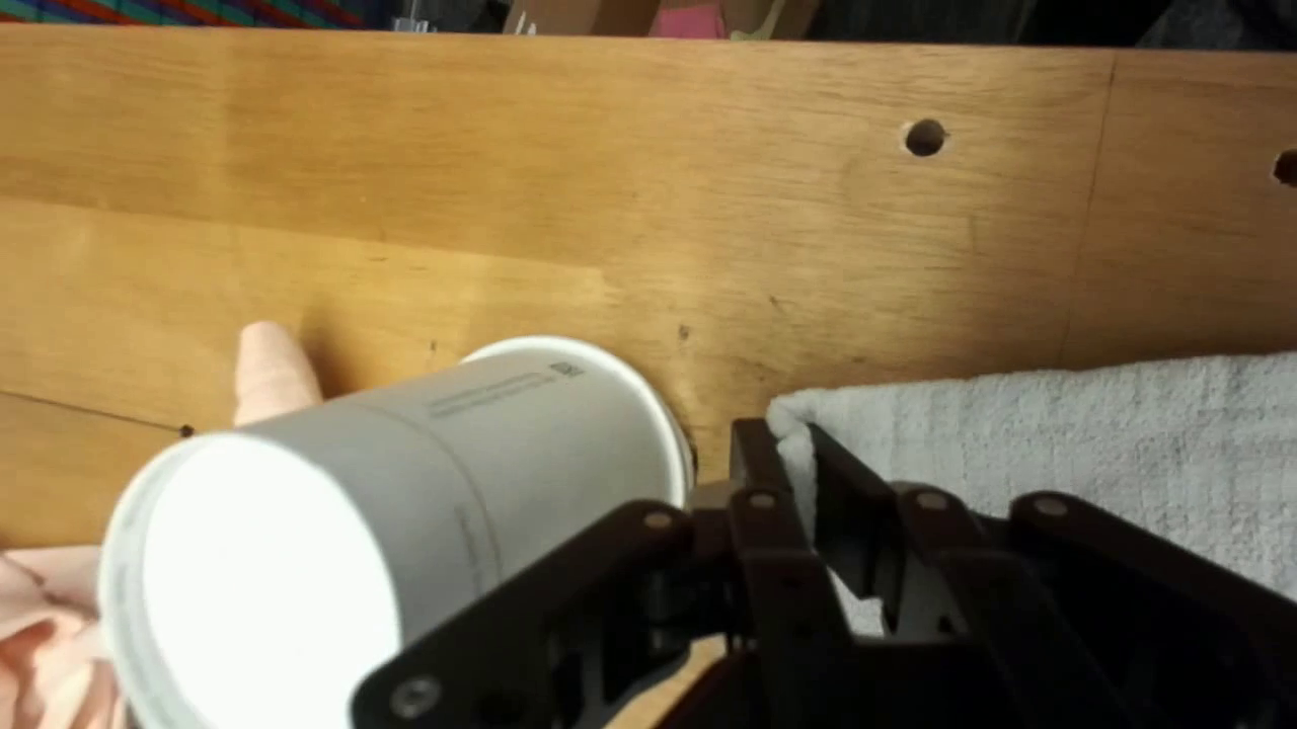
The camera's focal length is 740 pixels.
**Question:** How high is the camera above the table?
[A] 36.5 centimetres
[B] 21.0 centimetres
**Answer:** B

